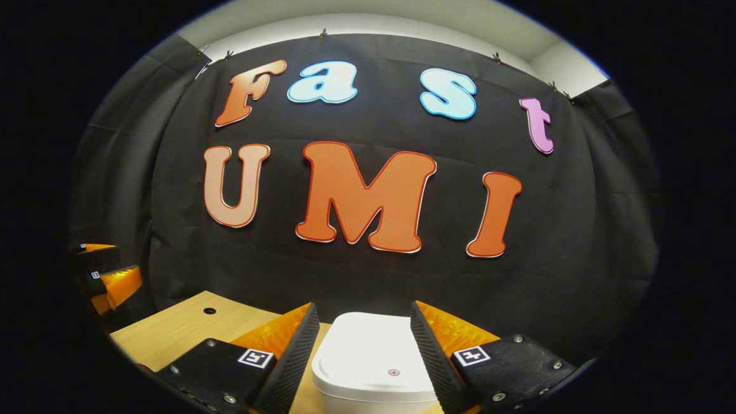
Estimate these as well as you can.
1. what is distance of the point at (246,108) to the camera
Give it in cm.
About 50.7 cm
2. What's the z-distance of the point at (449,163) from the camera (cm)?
About 49.9 cm
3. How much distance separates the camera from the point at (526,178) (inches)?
About 19.4 in
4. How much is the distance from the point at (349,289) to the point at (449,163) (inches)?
About 19.7 in
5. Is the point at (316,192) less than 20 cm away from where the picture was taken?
No
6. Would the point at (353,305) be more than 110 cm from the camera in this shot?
No
